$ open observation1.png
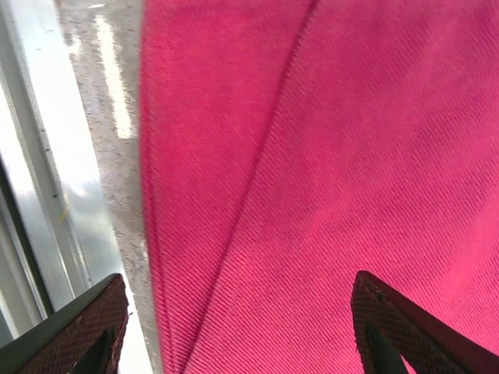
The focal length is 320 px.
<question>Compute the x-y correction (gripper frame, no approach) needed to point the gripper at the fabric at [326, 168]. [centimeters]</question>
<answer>right 3.2, then up 2.3</answer>
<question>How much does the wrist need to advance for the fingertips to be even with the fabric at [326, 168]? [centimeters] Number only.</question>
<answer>3.7</answer>
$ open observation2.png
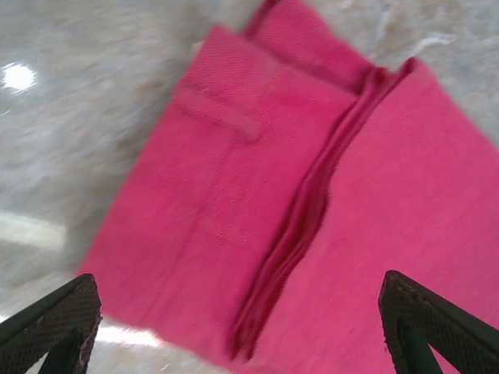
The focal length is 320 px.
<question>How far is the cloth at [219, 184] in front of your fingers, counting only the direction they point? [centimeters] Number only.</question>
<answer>8.9</answer>
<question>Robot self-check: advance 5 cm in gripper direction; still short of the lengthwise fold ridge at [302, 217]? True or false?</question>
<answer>true</answer>
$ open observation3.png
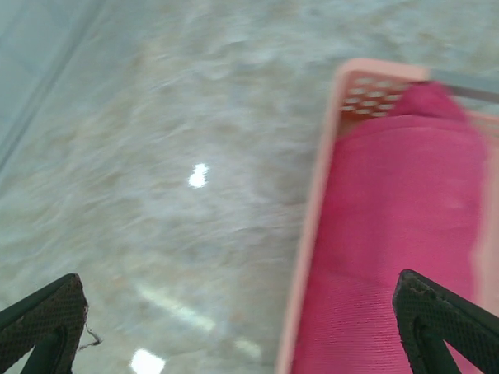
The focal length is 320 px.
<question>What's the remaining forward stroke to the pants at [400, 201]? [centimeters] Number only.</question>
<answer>10.5</answer>
